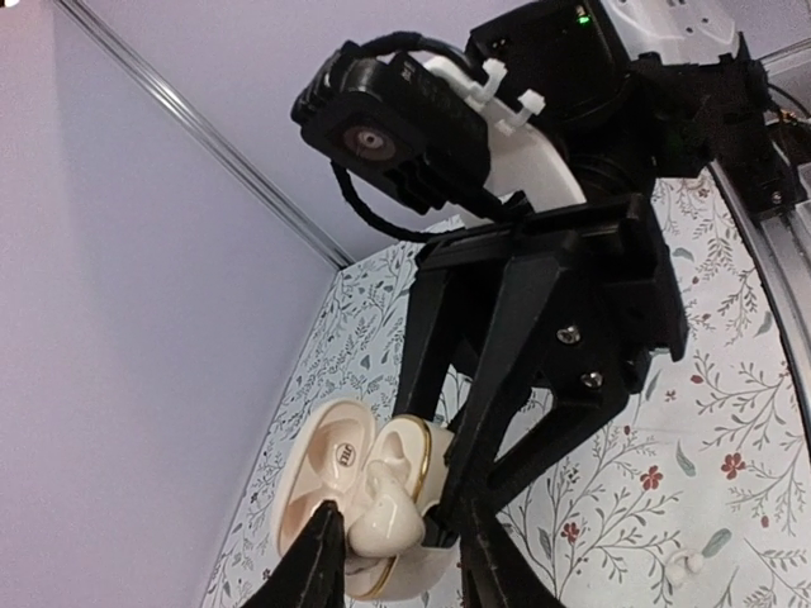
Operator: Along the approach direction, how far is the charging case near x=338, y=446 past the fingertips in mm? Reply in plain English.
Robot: 26 mm ahead.
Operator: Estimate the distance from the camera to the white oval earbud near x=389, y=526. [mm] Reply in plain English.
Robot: Somewhere near 88 mm.
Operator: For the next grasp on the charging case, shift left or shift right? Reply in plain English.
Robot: Left, I think.
